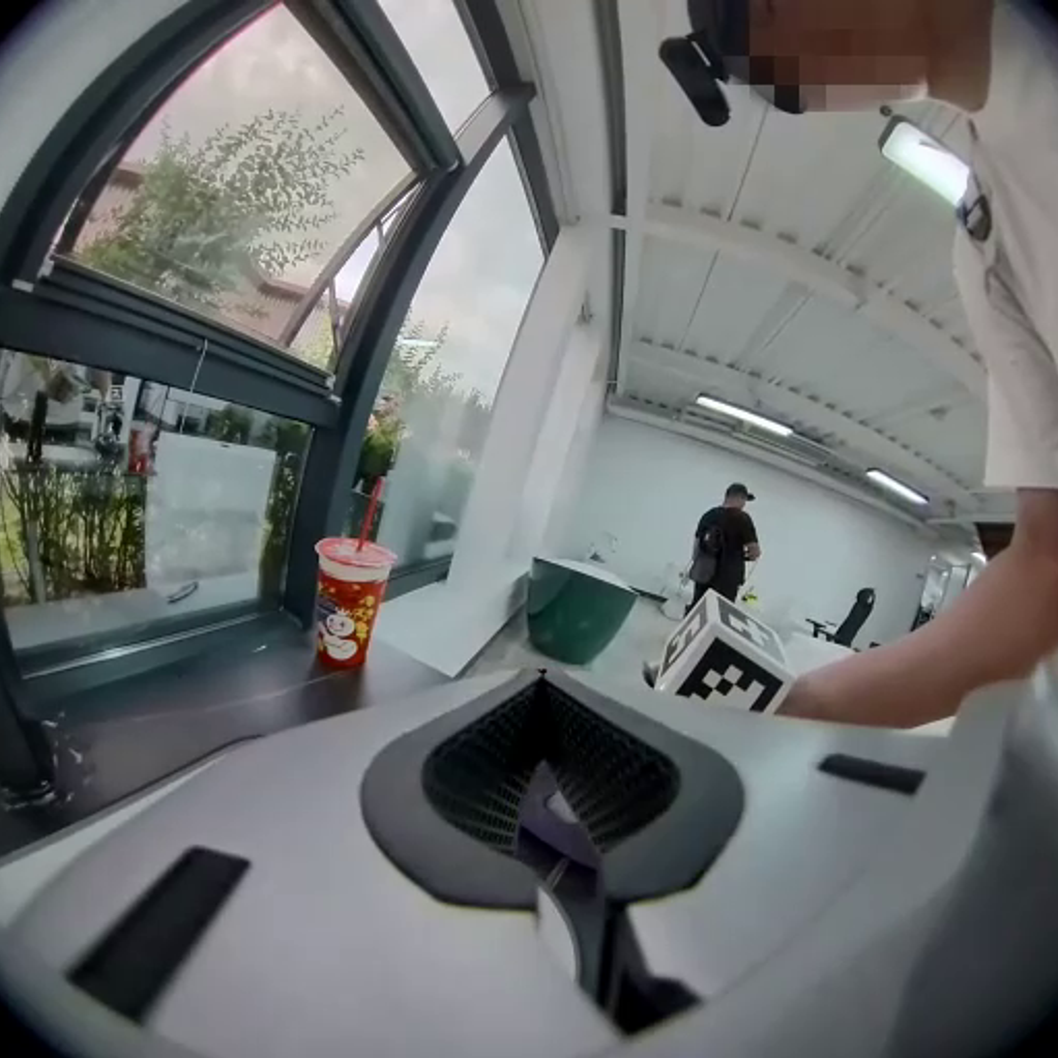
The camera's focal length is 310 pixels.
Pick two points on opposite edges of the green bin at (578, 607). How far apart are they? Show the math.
Real size ≈ 66.0 cm
Edge pixels: (528, 589), (615, 632)
Size in the image = √((615 - 528)² + (632 - 589)²) = 97 px
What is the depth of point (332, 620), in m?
0.297
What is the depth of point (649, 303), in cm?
237.0
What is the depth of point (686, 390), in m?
3.635
